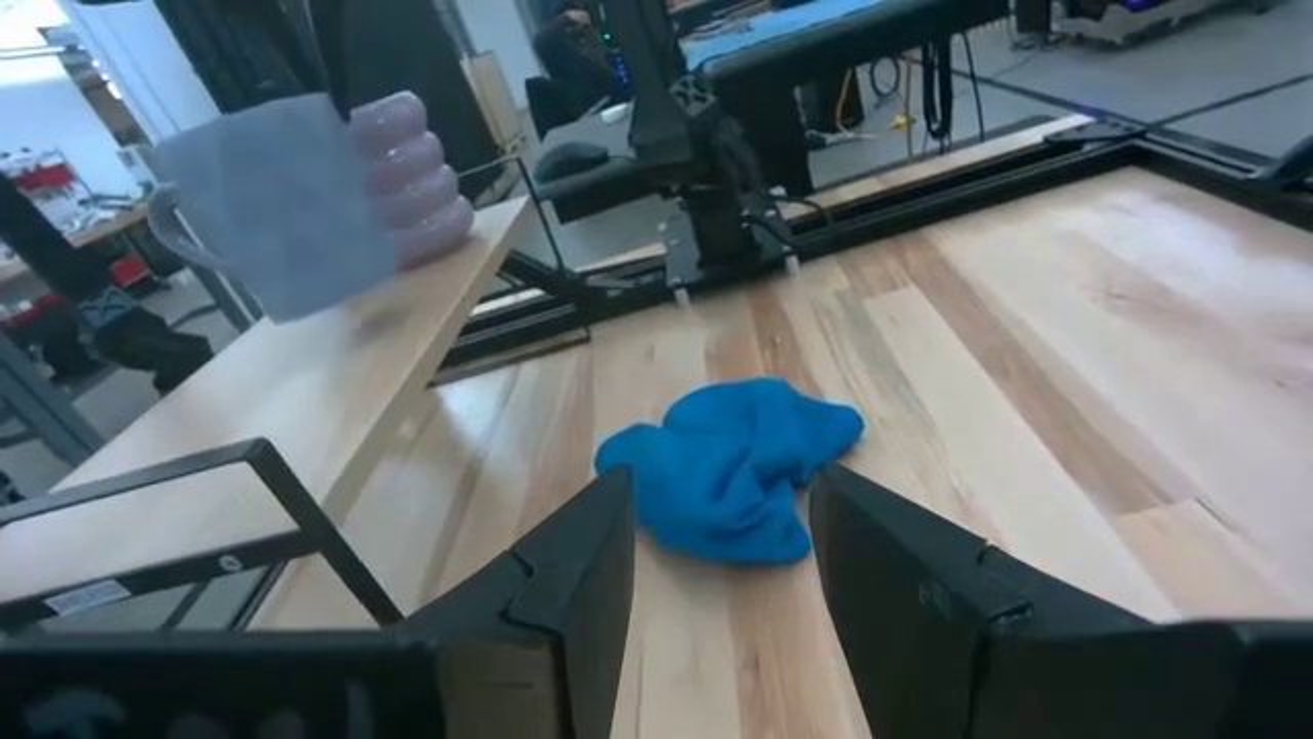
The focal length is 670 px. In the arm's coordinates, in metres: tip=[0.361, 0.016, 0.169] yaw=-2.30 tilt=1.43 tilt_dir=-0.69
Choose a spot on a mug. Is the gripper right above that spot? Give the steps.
Mug: pixel (261, 175)
Going straight down, the gripper lands: below the picture
Error right in the picture ≈ -0.202 m
Error up in the picture ≈ 0.249 m
Picture right, in the arm's axes = (cos(yaw), sin(yaw)) = (cos(-2.30), sin(-2.30)) = (-0.666, -0.746)
Picture up, in the arm's axes = (-sin(yaw), cos(yaw)) = (0.746, -0.666)
Move = error right × picture right + error up × picture up = -0.202 × (-0.666, -0.746) + 0.249 × (0.746, -0.666) = (0.320, -0.015) m
New position = tip + move = (0.361, 0.016) + (0.320, -0.015) = (0.681, 0.001) m
Distance to move = √(0.320² + (-0.015)²) = 0.320 m
Lined up (within 0.02 m)? 0.320 ≥ 0.02, so no
